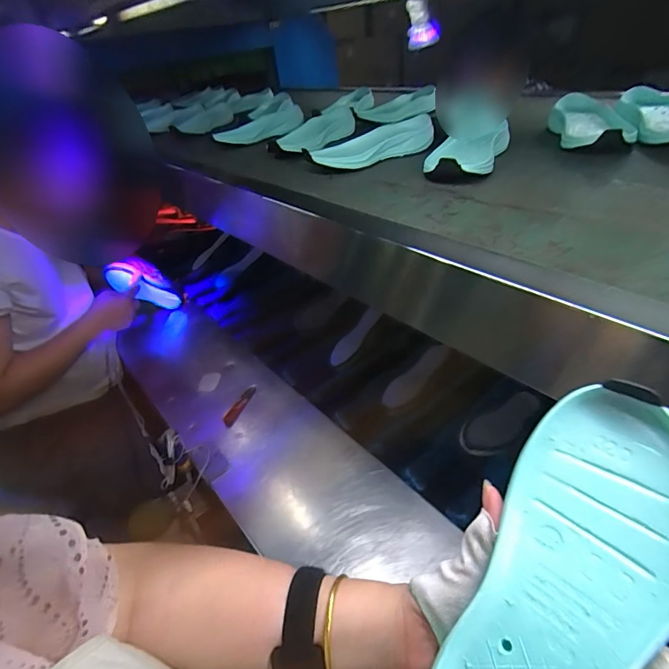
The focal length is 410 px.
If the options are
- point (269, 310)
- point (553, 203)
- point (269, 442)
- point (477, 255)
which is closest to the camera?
point (477, 255)

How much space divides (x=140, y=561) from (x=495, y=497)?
0.802 feet

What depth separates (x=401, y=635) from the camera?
0.253m

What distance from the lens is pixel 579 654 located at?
0.203 meters

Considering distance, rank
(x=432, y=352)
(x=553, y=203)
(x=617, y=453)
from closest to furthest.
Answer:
(x=617, y=453) < (x=553, y=203) < (x=432, y=352)

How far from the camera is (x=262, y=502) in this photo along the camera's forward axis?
26.00 inches

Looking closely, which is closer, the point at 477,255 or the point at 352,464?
the point at 477,255

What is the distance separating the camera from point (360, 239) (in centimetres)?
44.0

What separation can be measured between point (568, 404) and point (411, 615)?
161mm

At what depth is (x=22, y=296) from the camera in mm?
834

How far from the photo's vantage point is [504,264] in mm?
357

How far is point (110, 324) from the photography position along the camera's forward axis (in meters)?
0.970

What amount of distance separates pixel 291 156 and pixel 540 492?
0.667 metres

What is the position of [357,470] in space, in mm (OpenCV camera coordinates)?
(38, 225, 681)

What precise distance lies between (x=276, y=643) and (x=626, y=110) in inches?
33.00

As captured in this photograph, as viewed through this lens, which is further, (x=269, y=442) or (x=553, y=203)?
(x=269, y=442)

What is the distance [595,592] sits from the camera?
0.694 ft

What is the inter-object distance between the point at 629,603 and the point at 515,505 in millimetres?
64

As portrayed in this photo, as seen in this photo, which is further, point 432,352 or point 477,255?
point 432,352

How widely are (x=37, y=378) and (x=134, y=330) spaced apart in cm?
29.1

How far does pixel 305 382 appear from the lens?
3.073 ft

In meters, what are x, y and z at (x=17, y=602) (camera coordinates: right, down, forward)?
(-0.149, 0.126, 0.193)

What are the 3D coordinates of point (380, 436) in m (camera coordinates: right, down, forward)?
(0.089, 0.198, 0.795)
